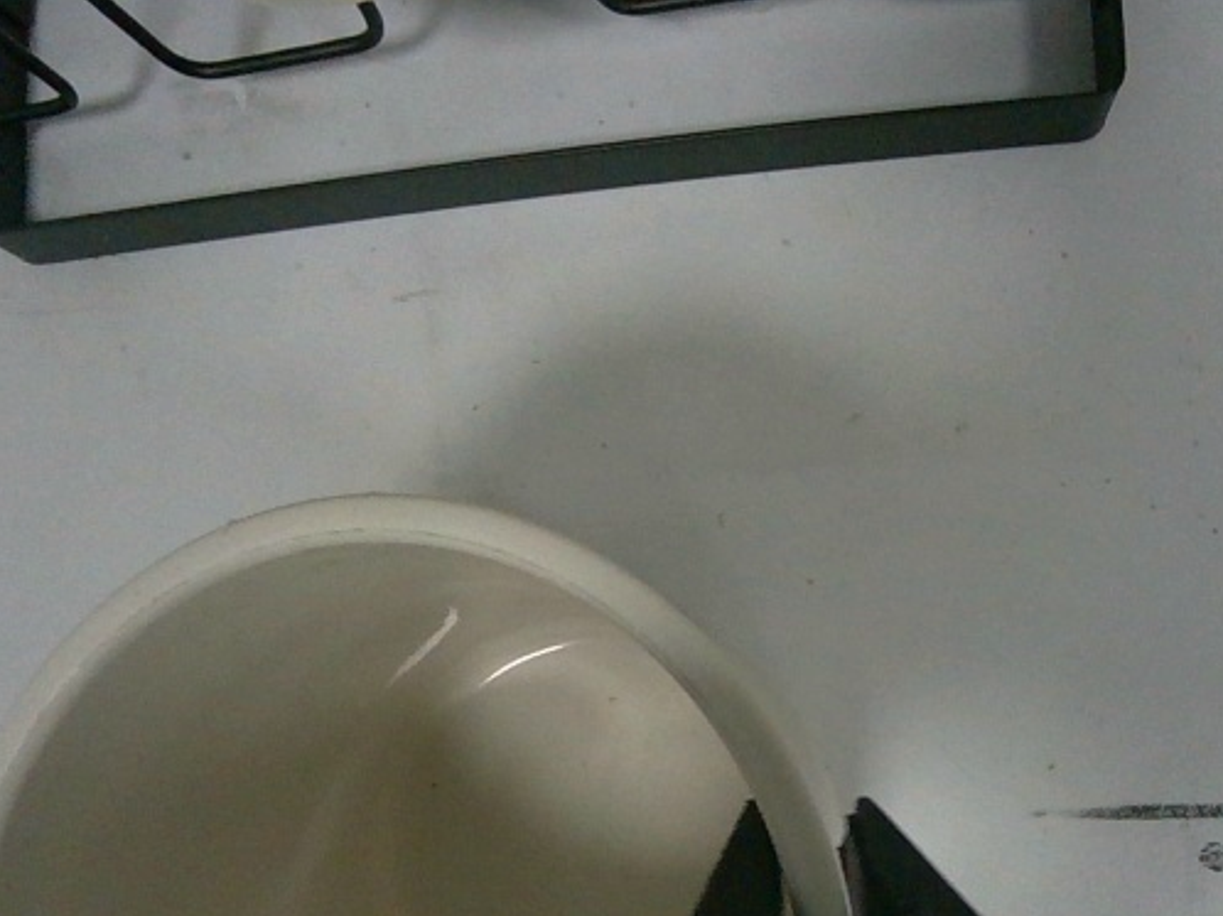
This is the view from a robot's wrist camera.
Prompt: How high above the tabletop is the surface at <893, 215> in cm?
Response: 0.0

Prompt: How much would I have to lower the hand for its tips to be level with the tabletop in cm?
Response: 7.4

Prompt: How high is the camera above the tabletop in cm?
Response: 17.6

